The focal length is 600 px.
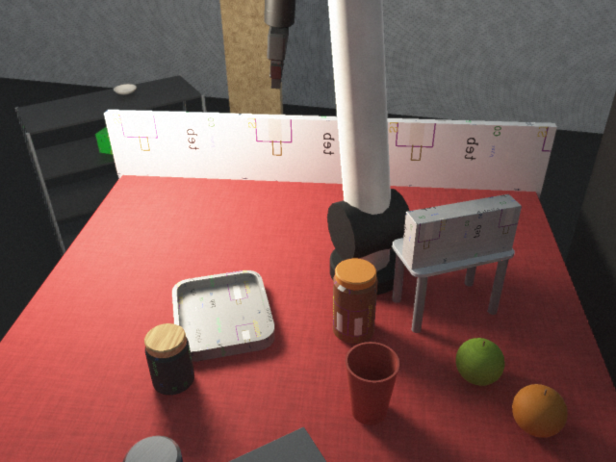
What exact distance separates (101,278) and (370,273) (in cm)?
53.2

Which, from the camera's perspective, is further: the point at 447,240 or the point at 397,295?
the point at 397,295

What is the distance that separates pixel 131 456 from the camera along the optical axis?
675 mm

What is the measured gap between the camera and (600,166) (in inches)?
51.38

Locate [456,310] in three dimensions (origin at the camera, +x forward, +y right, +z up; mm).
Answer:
(1047, 261, -139)

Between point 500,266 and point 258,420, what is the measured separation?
459 millimetres

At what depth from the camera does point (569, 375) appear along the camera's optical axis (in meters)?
0.923

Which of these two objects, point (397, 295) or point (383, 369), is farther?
point (397, 295)

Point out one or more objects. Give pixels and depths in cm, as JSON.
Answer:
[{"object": "jar", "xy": [354, 300], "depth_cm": 92.3}, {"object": "box", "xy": [460, 231], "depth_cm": 91.8}, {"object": "tray", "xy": [223, 314], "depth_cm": 104.2}]

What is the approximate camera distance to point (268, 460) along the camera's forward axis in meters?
0.710

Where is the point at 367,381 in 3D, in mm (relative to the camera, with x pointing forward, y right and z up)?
(785, 78, -198)

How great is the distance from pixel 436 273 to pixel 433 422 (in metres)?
0.222

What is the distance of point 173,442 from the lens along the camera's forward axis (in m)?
0.692

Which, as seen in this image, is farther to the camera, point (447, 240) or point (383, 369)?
point (447, 240)

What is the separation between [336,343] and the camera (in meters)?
0.986

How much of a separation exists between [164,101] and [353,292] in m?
1.416

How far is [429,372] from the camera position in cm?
93.2

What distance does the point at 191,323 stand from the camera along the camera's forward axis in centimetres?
102.3
